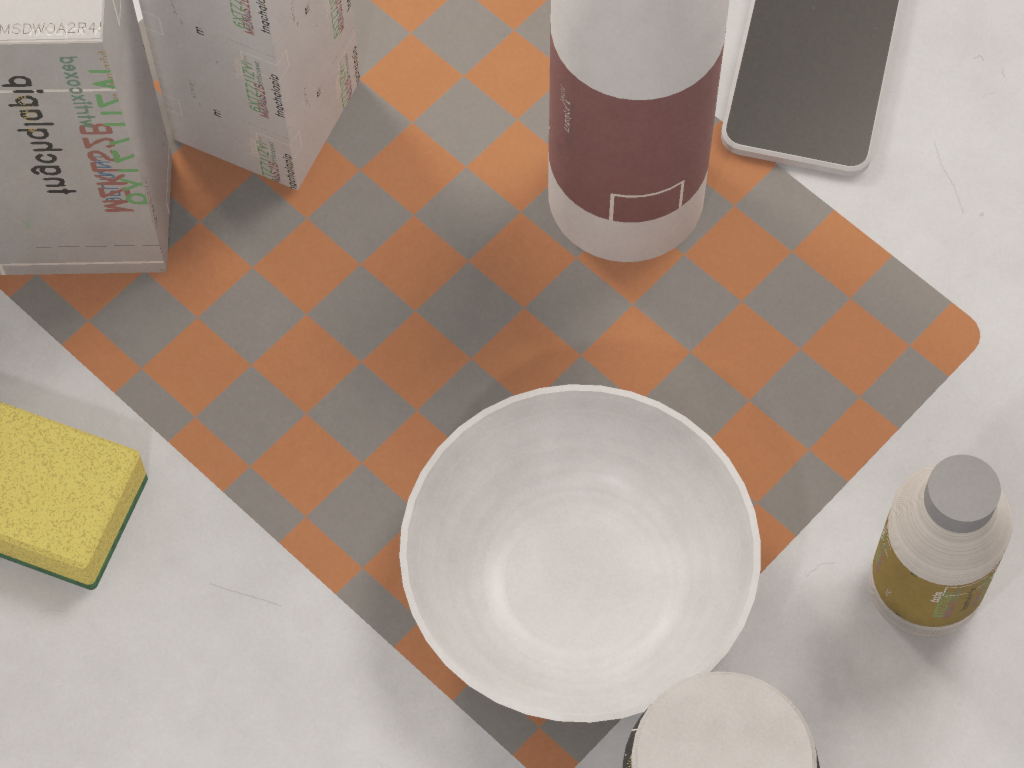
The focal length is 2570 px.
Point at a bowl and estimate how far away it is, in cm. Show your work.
Position in the image: (579, 552)
Endpoints: (428, 641), (729, 461)
Span in pixels = √((729 − 428)² + (641 − 461)²) = 351 px
Actual span ≈ 15.7 cm
Distance = focal length × actual span / span in pixels = 2570 × 15.7 / 351 = 115.0 cm
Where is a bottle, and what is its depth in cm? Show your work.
Position in the image: (940, 547)
Endpoints: (886, 520), (995, 569)
Span in pixels = √((995 − 886)² + (569 − 520)²) = 120 px
Actual span ≈ 5.0 cm
Distance = focal length × actual span / span in pixels = 2570 × 5.0 / 120 = 107.1 cm
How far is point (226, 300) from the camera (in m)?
1.23
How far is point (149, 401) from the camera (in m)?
1.21
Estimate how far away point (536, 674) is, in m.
1.14
